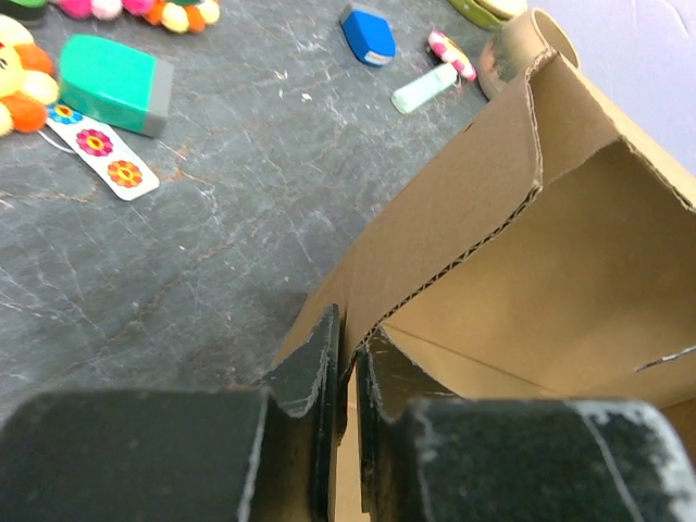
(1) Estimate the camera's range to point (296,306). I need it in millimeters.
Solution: 257 mm.
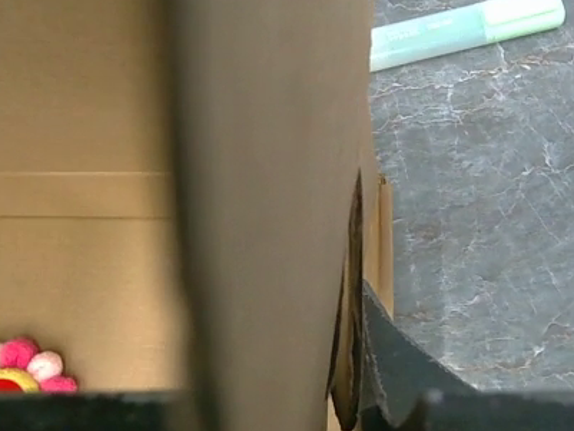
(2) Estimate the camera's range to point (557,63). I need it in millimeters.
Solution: 290 mm.
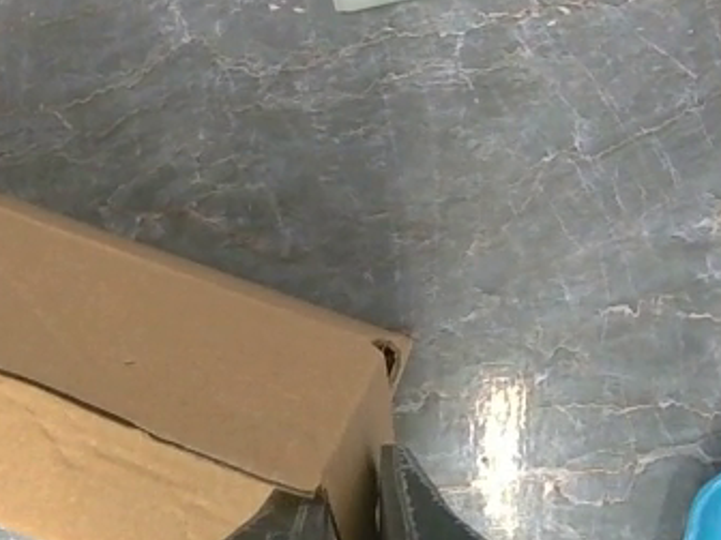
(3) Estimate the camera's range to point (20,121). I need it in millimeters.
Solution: 364 mm.
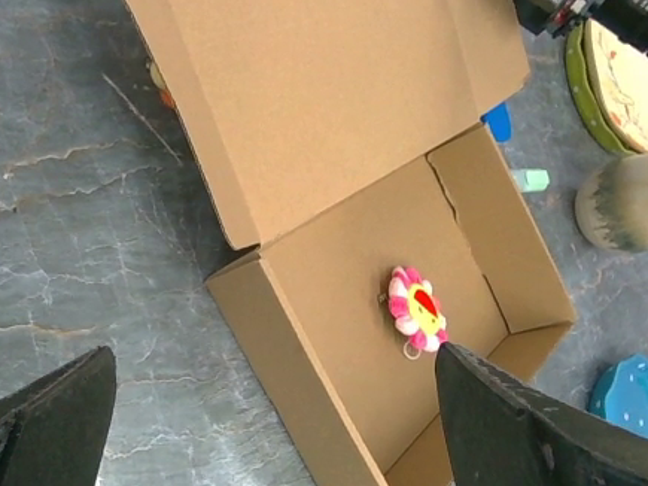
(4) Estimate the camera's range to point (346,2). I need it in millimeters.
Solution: 364 mm.
